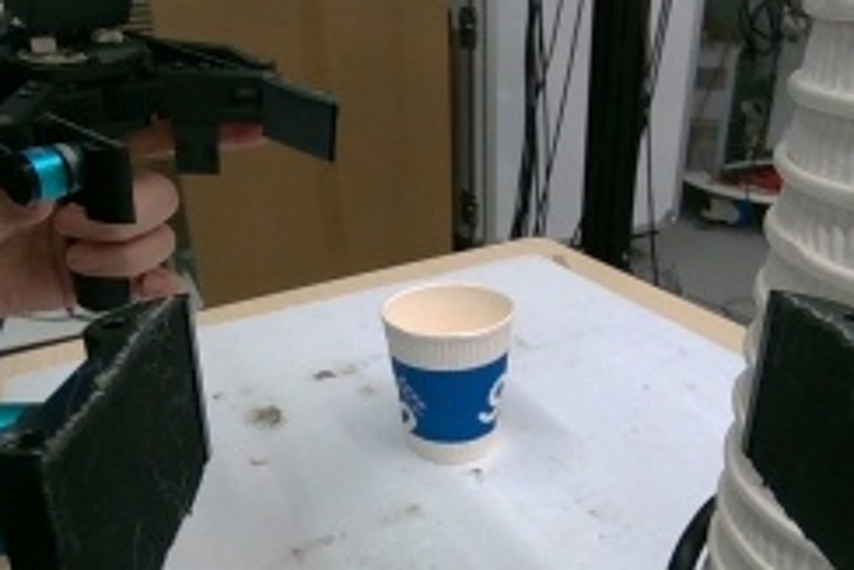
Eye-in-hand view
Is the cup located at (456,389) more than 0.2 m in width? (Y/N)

N

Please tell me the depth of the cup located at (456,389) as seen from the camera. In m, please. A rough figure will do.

0.44 m

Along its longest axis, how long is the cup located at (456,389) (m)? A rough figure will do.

0.11 m

